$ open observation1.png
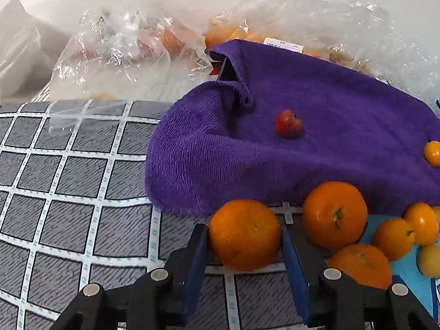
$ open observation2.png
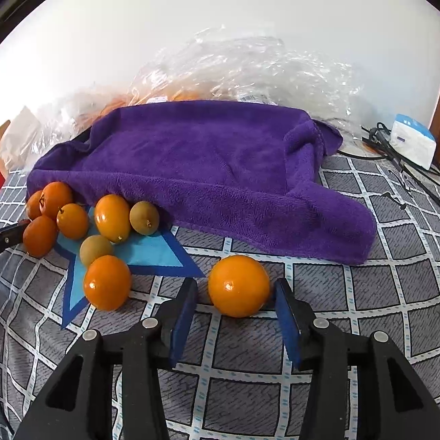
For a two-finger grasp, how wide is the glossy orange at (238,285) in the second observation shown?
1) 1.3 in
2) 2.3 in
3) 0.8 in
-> 1
